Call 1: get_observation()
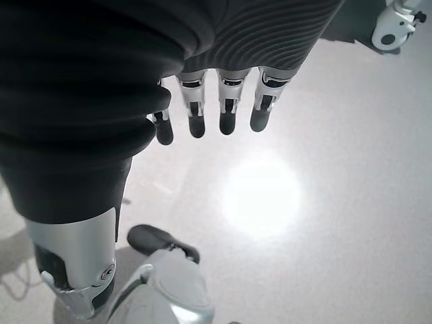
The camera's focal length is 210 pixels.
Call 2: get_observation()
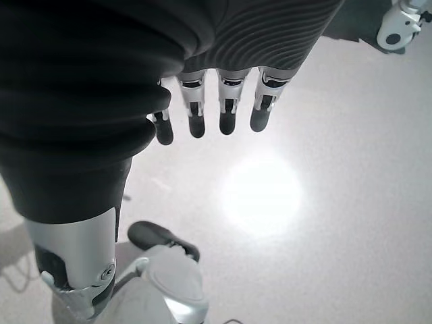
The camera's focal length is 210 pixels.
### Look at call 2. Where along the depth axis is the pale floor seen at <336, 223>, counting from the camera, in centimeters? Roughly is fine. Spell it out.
forty-eight centimetres

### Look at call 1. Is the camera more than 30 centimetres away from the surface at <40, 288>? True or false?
true

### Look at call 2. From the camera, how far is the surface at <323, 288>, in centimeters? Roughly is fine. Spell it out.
forty-seven centimetres

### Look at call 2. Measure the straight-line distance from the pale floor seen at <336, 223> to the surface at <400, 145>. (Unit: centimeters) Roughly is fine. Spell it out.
twenty-six centimetres

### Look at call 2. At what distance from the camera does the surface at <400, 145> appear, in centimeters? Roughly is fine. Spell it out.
fifty-one centimetres

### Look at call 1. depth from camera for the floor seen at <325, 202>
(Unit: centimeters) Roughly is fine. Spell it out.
forty-nine centimetres

